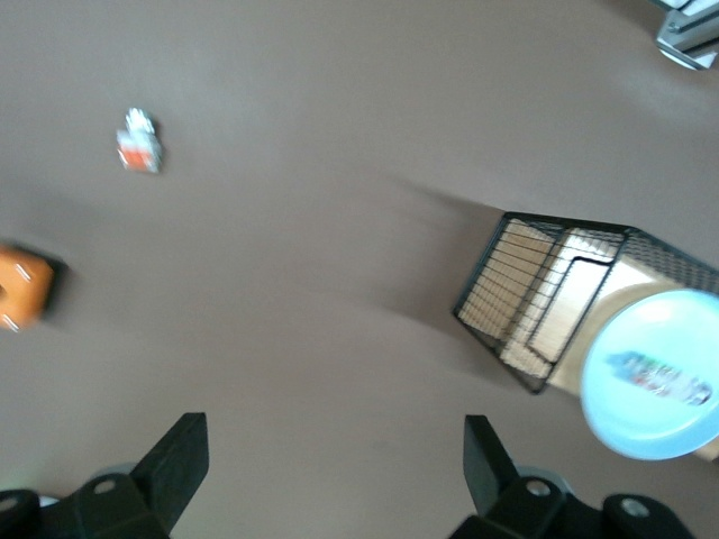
The range offset of point (369, 124) beyond point (134, 487) is 44.4 centimetres.
Point (75, 454) is at a depth of 60.8 centimetres.
Along the camera's viewing axis, point (217, 26) is 51.6 centimetres out.
The camera sees point (570, 410) at a depth of 64.5 centimetres.
Along the camera's viewing axis, point (397, 493) is 65.2 centimetres out.
In the real scene, point (327, 89) and point (369, 124) are separated by 6.6 centimetres, point to point.
From the look of it, point (327, 89) is 53.8 centimetres from the camera.
The segment joining point (217, 26) and point (397, 493) has a length of 68.0 centimetres.
